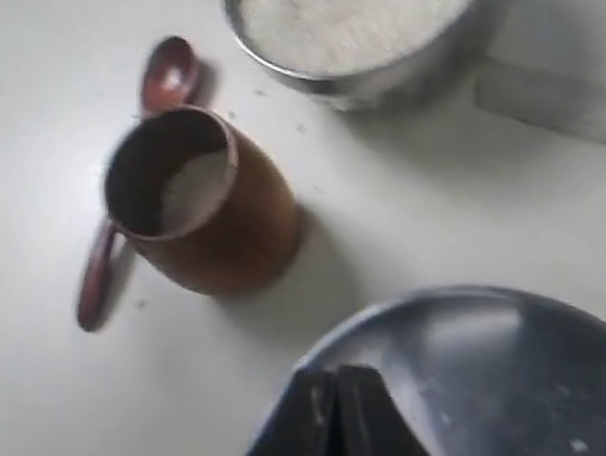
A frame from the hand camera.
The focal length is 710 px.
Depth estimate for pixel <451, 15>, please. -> 31.1 centimetres.
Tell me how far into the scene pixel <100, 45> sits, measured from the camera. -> The depth is 48.6 centimetres.
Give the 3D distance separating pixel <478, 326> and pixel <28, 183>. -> I get 29.5 centimetres.
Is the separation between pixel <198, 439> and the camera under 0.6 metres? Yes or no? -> yes
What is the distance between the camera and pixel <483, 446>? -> Close to 29.3 centimetres.
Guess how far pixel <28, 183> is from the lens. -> Maybe 45.4 centimetres.
